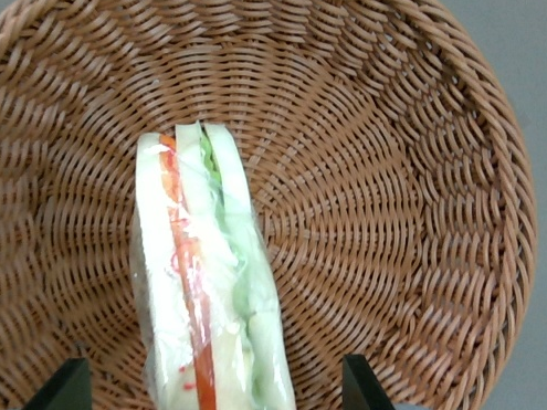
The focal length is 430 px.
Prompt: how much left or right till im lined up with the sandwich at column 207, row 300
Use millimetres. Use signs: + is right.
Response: -2

